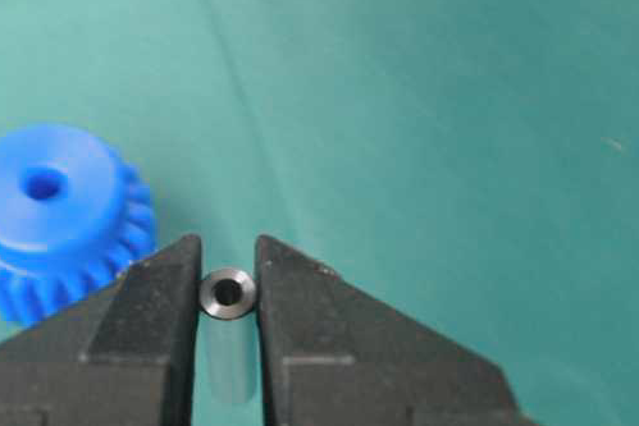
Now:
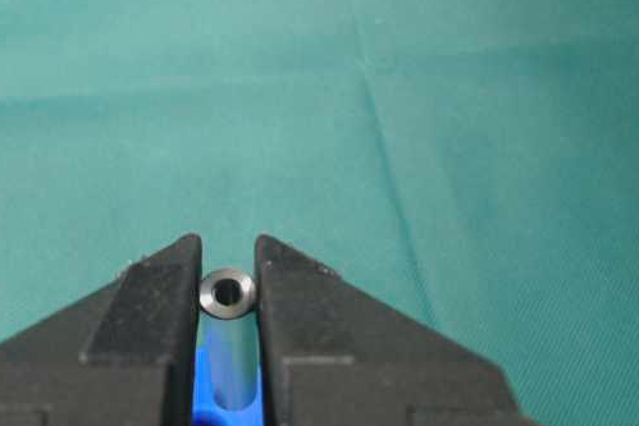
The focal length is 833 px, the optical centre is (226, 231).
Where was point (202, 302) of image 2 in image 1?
moved
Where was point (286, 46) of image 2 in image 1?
out of view
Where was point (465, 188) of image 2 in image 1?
[284, 27]
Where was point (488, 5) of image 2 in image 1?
out of view
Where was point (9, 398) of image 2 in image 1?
on the gripper
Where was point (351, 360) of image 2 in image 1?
on the gripper
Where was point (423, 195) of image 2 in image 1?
[248, 34]
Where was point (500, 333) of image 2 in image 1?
[311, 129]
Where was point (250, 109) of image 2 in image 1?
out of view
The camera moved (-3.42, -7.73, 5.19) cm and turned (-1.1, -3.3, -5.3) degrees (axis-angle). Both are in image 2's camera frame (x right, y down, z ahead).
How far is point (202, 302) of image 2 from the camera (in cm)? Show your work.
Match in image 1: it moved, so can't triangulate
Depth ≈ 15.2 cm
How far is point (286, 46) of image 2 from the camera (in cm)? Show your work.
Match in image 1: out of view, so can't triangulate
Depth ≈ 34.7 cm
